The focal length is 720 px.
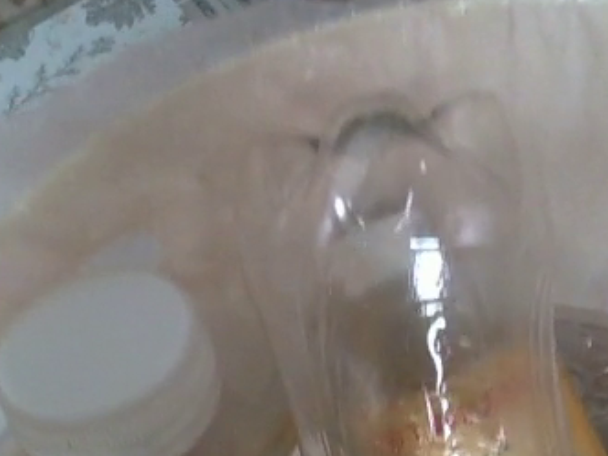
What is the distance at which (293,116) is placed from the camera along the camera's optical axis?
0.520ft

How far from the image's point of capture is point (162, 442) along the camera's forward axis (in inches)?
5.11

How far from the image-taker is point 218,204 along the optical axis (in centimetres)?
17.0

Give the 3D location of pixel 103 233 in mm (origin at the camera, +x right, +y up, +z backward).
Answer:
(-43, -1, -152)

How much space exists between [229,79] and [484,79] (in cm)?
5.8

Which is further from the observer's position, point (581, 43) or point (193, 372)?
point (581, 43)

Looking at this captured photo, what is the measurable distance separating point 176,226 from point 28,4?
0.50 m

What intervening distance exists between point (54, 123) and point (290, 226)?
6.7 centimetres

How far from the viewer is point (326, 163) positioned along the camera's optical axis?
0.573 feet

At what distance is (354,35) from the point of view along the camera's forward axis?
148mm

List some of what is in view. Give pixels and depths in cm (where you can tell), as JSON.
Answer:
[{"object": "clear bottle", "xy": [442, 416]}, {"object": "white-capped bottle", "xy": [103, 361], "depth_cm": 13.0}]

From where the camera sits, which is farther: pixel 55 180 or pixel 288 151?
pixel 288 151

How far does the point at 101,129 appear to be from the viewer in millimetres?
140

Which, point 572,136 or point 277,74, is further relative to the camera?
point 572,136

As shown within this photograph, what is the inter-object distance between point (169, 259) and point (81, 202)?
0.03 metres

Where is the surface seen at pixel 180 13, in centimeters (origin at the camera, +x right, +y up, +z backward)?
(-9.5, 16.4, -55.3)

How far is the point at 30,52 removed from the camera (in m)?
0.55

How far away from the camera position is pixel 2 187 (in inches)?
5.30
